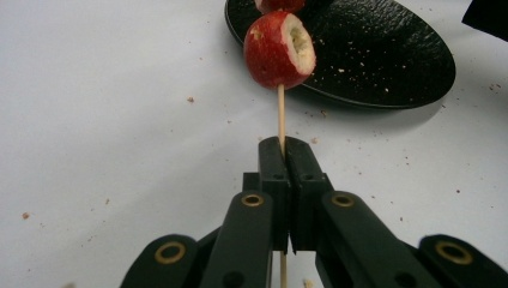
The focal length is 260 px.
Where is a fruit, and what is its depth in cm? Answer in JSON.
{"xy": [279, 55], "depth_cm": 8.2}
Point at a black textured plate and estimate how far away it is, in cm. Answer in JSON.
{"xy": [385, 67], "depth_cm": 22.6}
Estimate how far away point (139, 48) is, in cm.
20.6
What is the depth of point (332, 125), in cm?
18.7
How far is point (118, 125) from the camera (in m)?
0.159
